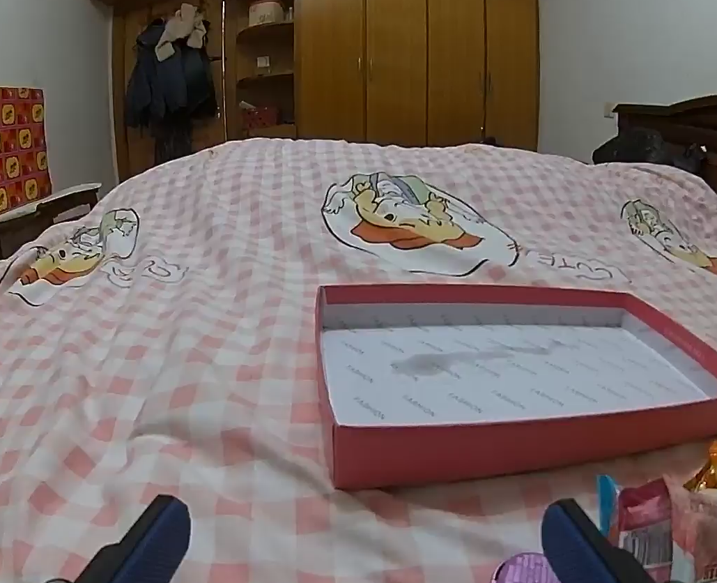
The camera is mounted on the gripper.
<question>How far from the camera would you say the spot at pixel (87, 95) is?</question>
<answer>~92.1 inches</answer>
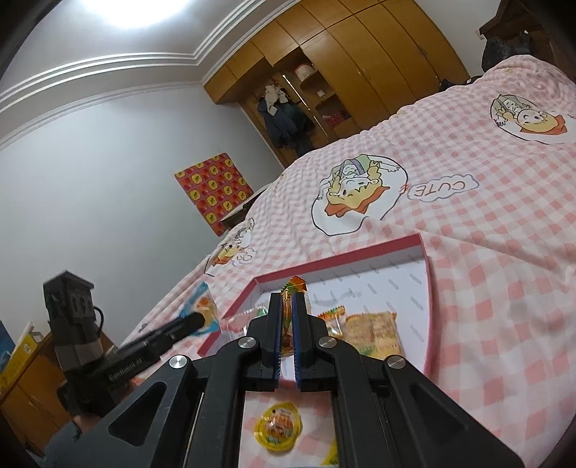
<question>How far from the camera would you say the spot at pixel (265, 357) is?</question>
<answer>~2.9 inches</answer>
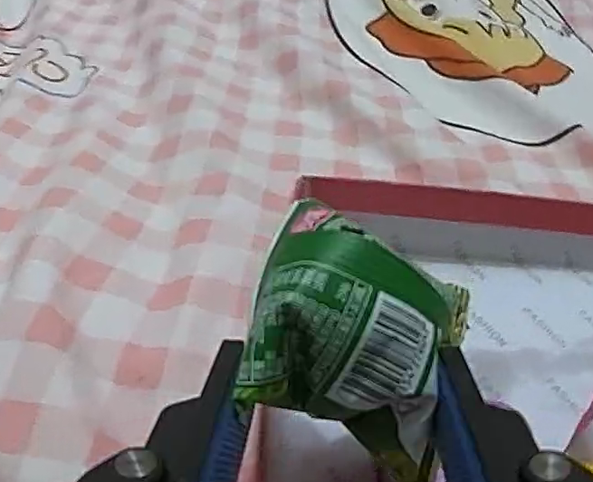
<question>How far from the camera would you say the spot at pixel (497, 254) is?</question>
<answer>~9.0 inches</answer>
